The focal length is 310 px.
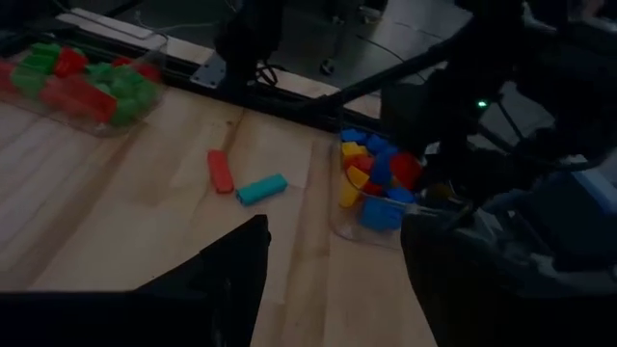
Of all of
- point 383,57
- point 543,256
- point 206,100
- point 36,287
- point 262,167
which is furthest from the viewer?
point 383,57

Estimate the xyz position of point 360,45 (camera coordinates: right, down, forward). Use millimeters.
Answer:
(518, -1369, 3263)

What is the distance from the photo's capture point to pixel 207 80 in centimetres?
58.4

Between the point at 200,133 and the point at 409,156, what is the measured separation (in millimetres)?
333

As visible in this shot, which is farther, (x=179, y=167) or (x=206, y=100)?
(x=206, y=100)

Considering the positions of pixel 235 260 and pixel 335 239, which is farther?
pixel 335 239

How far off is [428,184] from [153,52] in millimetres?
480

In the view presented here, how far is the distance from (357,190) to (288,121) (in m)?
0.227

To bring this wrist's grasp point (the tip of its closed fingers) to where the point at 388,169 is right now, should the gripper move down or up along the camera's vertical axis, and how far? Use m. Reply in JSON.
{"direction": "up", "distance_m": 0.030}

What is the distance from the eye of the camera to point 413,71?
526 millimetres

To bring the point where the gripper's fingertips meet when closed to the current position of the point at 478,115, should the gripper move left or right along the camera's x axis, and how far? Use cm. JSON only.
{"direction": "right", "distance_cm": 16.2}

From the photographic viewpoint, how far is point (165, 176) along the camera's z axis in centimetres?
43.3

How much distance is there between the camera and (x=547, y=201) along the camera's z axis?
1.119 meters

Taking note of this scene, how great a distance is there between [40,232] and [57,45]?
35.1 cm

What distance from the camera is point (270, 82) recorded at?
0.665 m

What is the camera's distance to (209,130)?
1.719ft

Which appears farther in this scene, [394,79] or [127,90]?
[394,79]

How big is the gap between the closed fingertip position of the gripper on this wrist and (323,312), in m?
0.289

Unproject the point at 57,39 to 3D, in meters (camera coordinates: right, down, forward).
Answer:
(-0.457, -0.248, 0.557)

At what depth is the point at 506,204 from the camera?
1.249 metres

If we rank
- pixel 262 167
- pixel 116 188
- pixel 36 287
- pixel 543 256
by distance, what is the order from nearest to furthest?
pixel 36 287 < pixel 116 188 < pixel 262 167 < pixel 543 256

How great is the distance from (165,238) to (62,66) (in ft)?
1.046

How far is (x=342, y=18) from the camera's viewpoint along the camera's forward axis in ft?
11.500

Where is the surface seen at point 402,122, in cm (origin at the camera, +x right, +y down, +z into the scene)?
(9.0, -5.2, 30.4)

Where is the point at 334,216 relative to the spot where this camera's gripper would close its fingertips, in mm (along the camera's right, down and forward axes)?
(25, 41, 359)

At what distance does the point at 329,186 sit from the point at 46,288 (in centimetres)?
36.7

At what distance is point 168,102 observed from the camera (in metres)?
0.547
